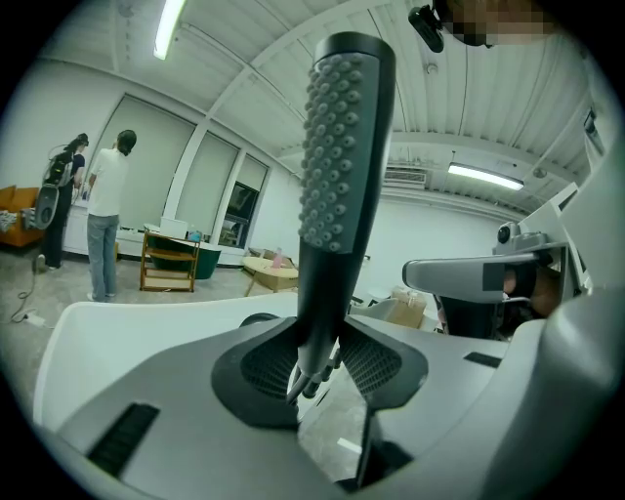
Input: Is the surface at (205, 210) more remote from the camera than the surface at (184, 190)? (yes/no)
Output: yes
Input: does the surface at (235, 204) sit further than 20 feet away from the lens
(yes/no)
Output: no
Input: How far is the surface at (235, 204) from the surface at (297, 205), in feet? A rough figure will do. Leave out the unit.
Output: 6
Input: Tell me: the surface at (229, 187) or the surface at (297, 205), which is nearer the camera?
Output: surface at (229, 187)
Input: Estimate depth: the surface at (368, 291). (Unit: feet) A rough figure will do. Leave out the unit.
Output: 8
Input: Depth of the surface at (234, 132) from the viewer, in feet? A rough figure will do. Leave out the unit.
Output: 7
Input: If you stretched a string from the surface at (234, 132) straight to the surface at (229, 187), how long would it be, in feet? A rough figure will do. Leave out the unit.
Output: 4
